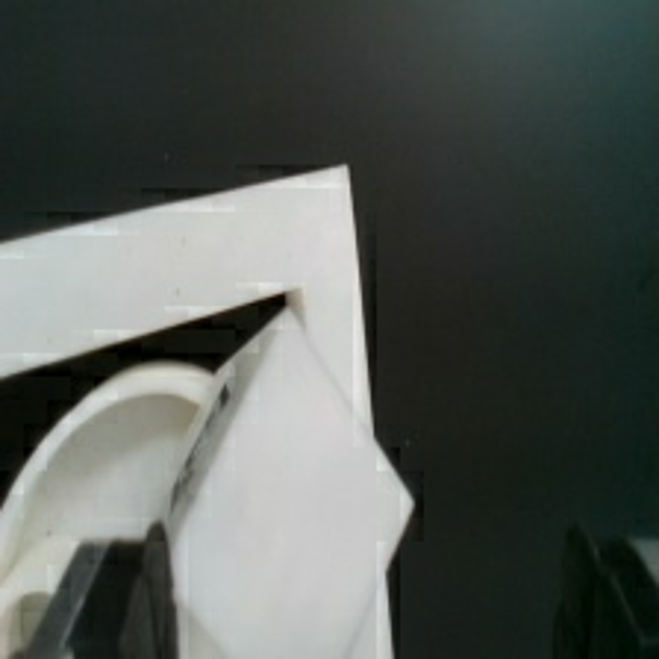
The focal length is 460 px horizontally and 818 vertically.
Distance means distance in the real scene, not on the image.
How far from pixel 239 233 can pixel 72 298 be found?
48mm

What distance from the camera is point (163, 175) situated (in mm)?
168

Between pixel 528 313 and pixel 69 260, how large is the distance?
18.5 cm

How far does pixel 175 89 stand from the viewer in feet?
0.55

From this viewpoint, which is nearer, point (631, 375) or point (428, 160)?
point (428, 160)

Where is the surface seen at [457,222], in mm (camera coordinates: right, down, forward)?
(54, -25, 204)

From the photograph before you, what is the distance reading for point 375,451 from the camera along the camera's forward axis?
0.09m

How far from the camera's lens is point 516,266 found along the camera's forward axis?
0.701 feet

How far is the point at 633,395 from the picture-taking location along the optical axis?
237mm

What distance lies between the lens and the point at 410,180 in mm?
197

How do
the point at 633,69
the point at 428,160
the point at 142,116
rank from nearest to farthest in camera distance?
the point at 142,116 → the point at 428,160 → the point at 633,69

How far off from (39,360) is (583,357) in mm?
225

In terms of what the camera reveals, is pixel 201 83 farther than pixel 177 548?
Yes

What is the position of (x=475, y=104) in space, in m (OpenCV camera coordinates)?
(0.062, -0.054, 0.205)

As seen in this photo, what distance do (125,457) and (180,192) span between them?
56mm

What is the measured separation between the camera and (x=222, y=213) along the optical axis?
0.14 metres

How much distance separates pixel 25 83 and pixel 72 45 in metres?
0.02

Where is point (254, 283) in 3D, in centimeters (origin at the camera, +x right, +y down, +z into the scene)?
(-2.5, -0.7, 14.8)

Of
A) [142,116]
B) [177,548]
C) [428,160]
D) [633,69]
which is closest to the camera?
[177,548]

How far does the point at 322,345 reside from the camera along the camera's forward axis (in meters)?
0.15

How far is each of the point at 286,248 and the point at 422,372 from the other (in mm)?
77

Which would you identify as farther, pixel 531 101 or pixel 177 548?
pixel 531 101

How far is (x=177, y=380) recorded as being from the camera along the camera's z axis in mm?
140
